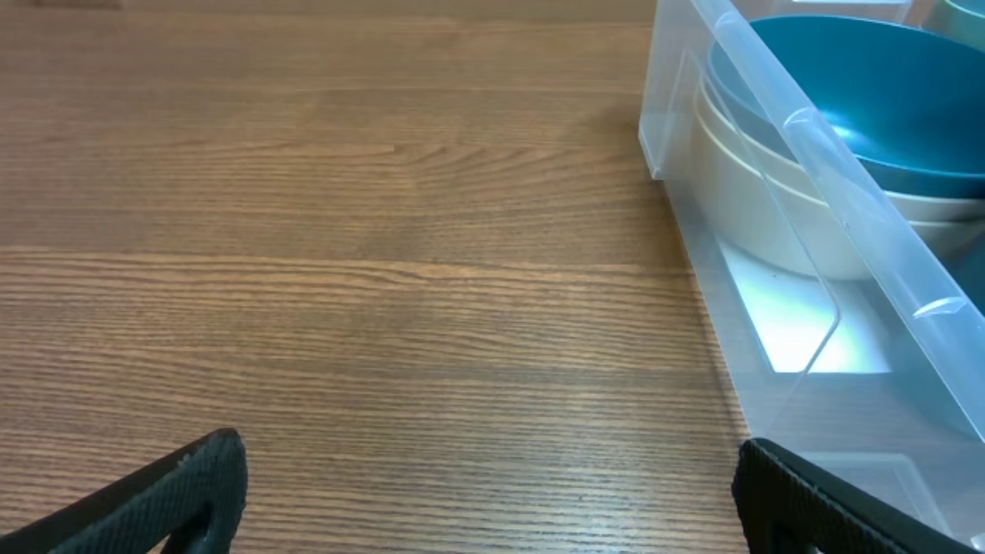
Query: Sideways and up-down adjustment to point the claw at the bowl near (890, 79)? A rough figure will do.
Result: 25 cm to the right; 5 cm up
Query: From the fingertips, how far forward (along the gripper axis) is the bowl near (890, 79)? A rough figure will do.
Result: About 26 cm
Query: Fingertips to the container near (853, 353), what's the distance? A rough figure will do.
Result: About 25 cm
